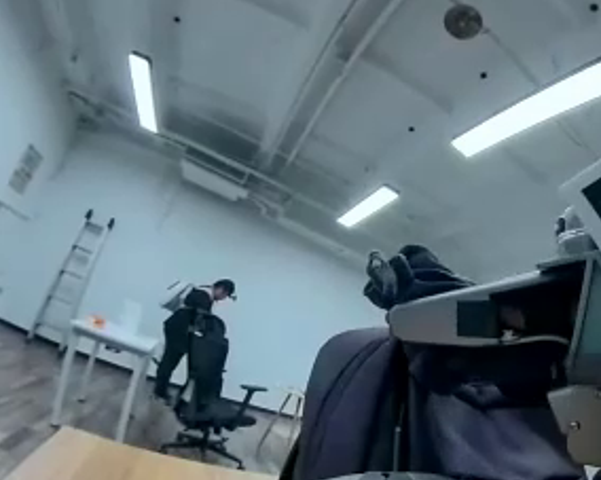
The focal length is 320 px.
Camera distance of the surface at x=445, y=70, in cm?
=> 258 cm
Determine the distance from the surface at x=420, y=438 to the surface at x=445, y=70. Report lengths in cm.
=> 313 cm
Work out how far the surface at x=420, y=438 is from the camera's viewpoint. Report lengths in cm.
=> 17 cm
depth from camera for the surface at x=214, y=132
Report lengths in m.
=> 4.58 m
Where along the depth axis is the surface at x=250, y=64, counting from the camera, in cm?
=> 328 cm
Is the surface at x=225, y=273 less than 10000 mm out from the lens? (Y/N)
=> Y
